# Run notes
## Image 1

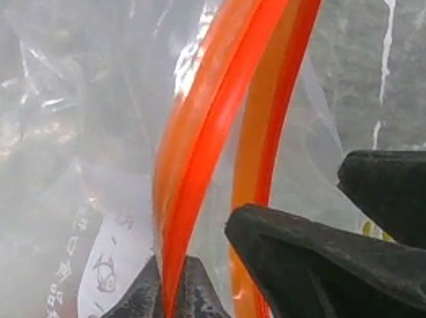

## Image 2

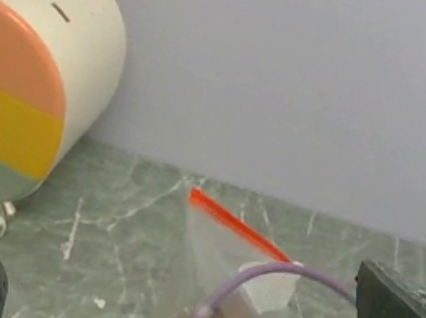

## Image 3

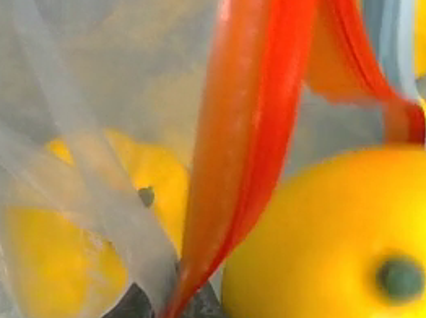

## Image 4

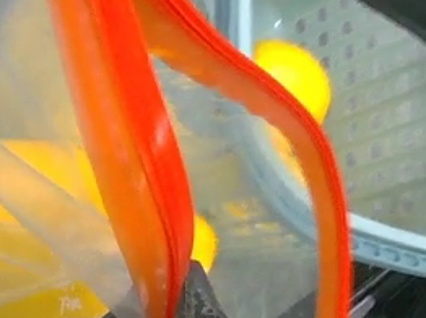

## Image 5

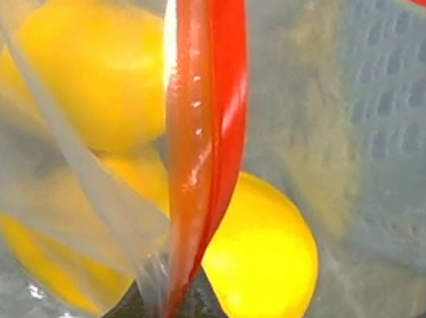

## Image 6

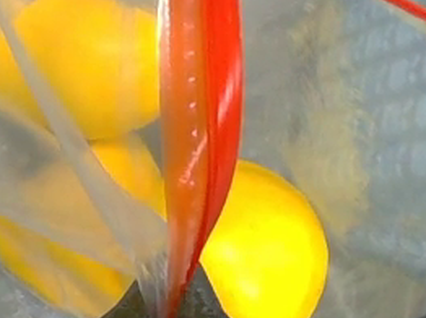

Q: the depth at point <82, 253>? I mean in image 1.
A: 36.8 cm
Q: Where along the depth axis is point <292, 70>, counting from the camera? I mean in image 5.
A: 38.3 cm
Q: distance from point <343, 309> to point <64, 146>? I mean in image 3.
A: 22.9 cm
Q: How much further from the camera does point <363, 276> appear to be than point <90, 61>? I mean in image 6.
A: 17.8 cm
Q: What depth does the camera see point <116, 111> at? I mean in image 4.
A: 10.3 cm
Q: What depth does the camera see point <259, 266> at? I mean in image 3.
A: 13.3 cm
